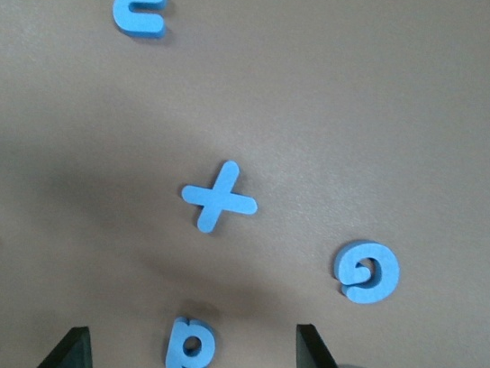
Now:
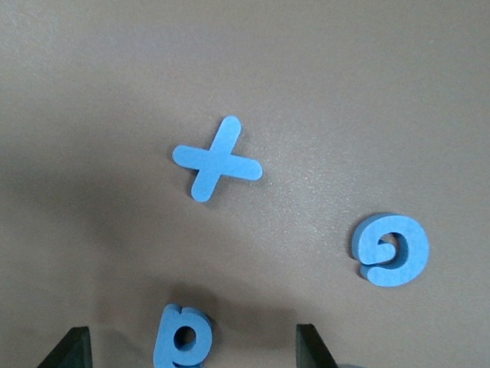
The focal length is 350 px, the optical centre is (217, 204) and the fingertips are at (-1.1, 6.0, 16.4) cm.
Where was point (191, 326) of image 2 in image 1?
[197, 336]
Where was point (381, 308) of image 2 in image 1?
[359, 321]
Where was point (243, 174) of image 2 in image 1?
[241, 209]
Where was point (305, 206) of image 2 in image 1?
[294, 234]
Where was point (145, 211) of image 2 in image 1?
[158, 239]
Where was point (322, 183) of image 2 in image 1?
[308, 215]
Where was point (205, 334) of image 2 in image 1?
[209, 342]
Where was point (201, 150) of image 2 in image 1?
[205, 189]
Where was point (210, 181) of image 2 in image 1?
[213, 215]
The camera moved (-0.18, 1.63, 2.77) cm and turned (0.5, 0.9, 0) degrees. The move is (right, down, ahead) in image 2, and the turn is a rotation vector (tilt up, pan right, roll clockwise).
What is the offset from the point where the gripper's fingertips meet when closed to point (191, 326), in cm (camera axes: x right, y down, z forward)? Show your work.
Same point in image 1: (197, 336)
Lens distortion: small, but the point shifts too little to triangulate reliably
Depth by eye: about 15.0 cm
Right of the camera = (x - centre x) * depth / focal length = (191 - 217) * 15.0 / 350 = -1.1 cm
Down from the camera = (y - centre y) * depth / focal length = (326 - 204) * 15.0 / 350 = 5.2 cm
From the fingertips = (right, down, depth) - fingertips = (-1.1, 5.2, 15.0) - (-1.1, 6.0, 16.4) = (0.0, -0.8, -1.4) cm
Would closing now pinch that exact spot? yes
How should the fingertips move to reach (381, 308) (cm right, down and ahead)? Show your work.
Same point in image 1: (359, 321)
Lens distortion: small
Corrected for the turn = (359, 321) rotated by (-0.5, -0.9, 0) degrees = (353, 324)
Disparity in x = 353 - 381 = -28 px
Pixels from centre = 353 - 217 = 136 px
Depth = (focal length * move right - pixels from centre * move ahead) / disparity = (350 * (-0.18) - 136 * 2.77) / (-28) = (-63 - 376.72) / (-28) = -439.72 / (-28) = 15.7 cm
Right of the camera = (x - centre x) * depth / focal length = (381 - 217) * 15.7 / 350 = 7.4 cm
Down from the camera = (y - centre y) * depth / focal length = (308 - 204) * 15.7 / 350 = 4.7 cm
From the fingertips = (right, down, depth) - fingertips = (7.4, 4.7, 15.7) - (-1.1, 6.0, 16.4) = (8.5, -1.3, -0.7) cm
Would closing now pinch that exact spot? no
